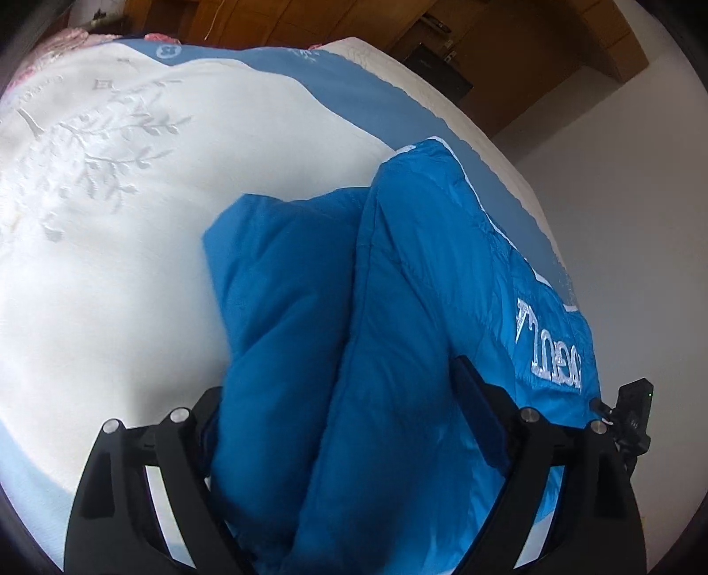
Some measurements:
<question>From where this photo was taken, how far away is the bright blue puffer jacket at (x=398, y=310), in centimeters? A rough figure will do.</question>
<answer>11 centimeters</answer>
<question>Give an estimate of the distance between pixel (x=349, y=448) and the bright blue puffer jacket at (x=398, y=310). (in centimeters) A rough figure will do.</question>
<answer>6 centimeters</answer>
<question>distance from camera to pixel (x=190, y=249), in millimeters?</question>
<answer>104 millimeters</answer>
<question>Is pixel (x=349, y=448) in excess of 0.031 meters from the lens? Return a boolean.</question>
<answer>True</answer>
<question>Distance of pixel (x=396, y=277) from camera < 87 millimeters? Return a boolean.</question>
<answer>False</answer>
